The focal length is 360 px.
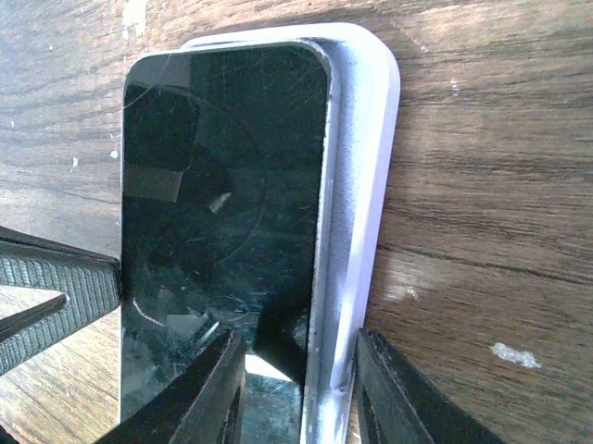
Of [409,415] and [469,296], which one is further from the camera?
[469,296]

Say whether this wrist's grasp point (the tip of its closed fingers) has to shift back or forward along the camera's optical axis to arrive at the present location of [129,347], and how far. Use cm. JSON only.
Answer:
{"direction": "forward", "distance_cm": 3.4}

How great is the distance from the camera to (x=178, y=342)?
0.383 ft

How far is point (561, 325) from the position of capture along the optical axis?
0.249 feet

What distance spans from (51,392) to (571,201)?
26.8cm

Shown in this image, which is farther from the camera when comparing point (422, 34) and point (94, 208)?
point (94, 208)

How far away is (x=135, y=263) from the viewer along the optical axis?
122 mm

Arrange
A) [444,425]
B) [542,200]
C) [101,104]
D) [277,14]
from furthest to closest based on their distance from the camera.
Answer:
[101,104]
[277,14]
[542,200]
[444,425]

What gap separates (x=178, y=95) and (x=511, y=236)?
9.5cm

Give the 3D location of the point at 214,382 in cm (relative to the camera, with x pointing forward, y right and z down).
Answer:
(6.8, -1.5, 3.0)

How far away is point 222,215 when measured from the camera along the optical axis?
0.103 meters

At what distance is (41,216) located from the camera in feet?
0.648

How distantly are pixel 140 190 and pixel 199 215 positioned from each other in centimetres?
2.6

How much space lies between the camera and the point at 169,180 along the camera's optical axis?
0.111m

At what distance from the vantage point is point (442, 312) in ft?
0.291

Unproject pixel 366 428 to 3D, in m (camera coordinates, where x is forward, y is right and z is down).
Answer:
(0.086, 0.017, 0.050)

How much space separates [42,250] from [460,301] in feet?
0.398

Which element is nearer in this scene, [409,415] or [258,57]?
[409,415]

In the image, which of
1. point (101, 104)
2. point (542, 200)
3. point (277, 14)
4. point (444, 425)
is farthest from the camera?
point (101, 104)

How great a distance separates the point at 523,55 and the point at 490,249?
0.042 m

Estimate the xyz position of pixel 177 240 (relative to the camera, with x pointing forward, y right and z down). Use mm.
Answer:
(112, -37, 6)

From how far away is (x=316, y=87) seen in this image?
0.276 feet

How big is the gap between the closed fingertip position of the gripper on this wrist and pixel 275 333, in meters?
0.008

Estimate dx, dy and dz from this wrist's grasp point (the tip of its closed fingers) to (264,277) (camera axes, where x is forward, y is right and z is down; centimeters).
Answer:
(0.2, -1.0, -2.0)

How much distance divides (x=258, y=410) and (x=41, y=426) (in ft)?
0.683

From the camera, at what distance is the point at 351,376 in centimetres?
9.4

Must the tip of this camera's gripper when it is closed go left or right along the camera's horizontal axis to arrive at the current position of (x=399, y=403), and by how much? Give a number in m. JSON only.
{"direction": "right", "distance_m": 0.017}
